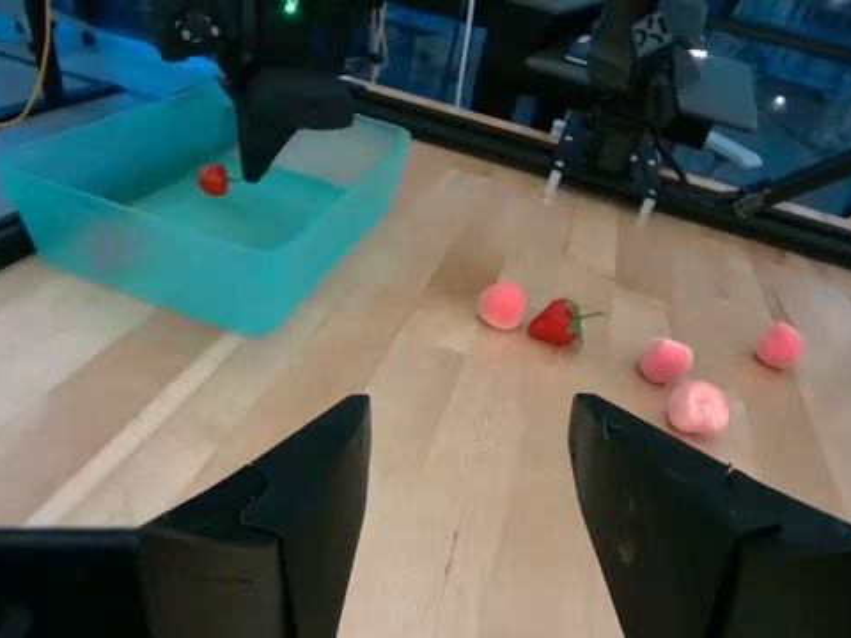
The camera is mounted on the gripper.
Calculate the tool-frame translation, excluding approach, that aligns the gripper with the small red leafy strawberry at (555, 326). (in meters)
It's 0.081 m to the right and 0.079 m down.
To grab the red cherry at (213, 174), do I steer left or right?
Left, as far as I can tell.
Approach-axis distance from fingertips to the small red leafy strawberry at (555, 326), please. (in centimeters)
Roughly 27.3 cm ahead of the tips.
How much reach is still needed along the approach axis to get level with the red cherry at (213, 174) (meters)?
Around 0.378 m forward.
